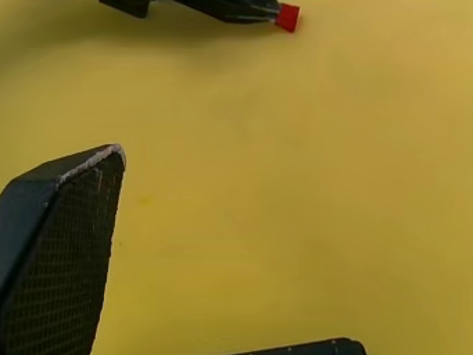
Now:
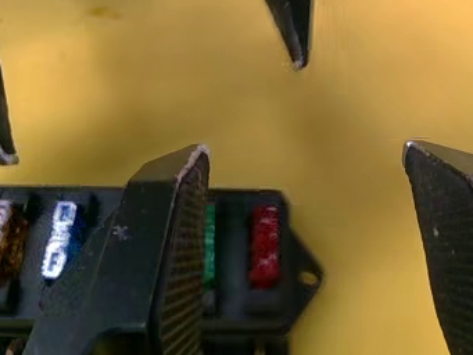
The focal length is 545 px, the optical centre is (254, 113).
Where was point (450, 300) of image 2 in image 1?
on the gripper
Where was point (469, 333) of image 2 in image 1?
on the gripper
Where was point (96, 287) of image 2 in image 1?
on the gripper
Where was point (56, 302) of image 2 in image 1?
on the gripper
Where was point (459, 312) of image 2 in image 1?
on the gripper
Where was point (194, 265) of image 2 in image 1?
on the gripper
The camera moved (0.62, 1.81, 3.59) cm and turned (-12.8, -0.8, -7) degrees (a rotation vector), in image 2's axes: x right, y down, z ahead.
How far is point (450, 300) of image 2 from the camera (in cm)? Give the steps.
Match in image 1: it moves with the camera, so can't triangulate
Estimated depth ≈ 8.2 cm
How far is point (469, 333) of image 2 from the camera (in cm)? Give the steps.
Match in image 1: it moves with the camera, so can't triangulate
Estimated depth ≈ 7.4 cm
